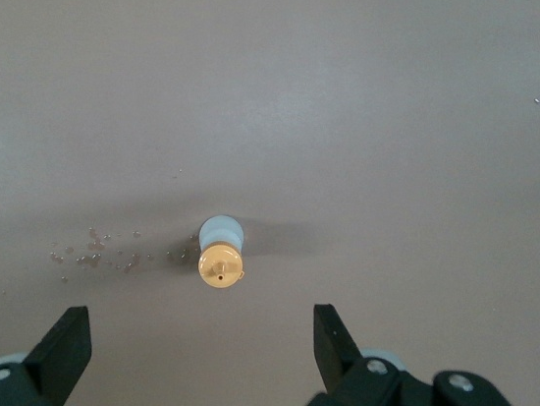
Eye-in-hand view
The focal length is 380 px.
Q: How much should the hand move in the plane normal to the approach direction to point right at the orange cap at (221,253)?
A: 0.6 centimeters to the right and 7.2 centimeters down
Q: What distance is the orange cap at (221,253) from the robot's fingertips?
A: 29.7 centimeters
